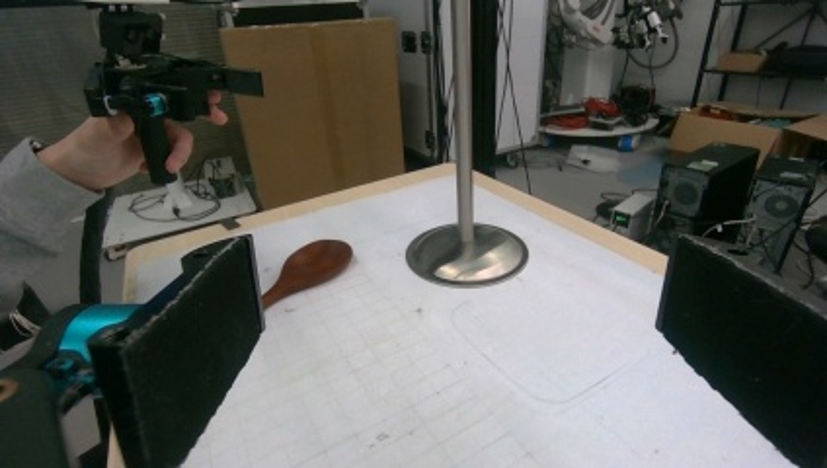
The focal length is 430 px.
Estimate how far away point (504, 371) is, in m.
0.349
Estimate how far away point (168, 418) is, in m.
0.060
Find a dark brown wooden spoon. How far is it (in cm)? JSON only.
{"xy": [316, 262], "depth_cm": 50.9}
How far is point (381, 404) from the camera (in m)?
0.329
